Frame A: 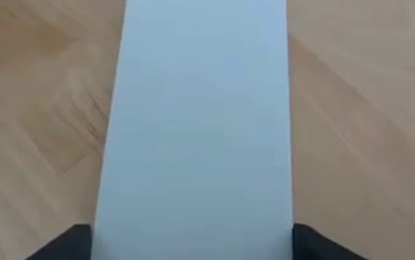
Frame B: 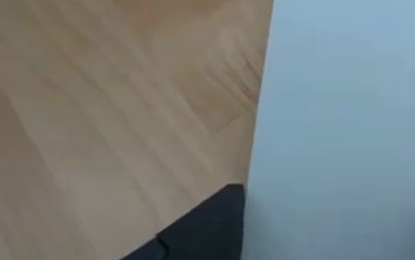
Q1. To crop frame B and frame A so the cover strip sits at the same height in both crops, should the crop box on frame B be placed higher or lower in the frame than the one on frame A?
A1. higher

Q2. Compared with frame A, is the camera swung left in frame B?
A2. yes

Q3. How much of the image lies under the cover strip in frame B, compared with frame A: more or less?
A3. more

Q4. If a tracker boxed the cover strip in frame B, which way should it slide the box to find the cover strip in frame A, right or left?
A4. left

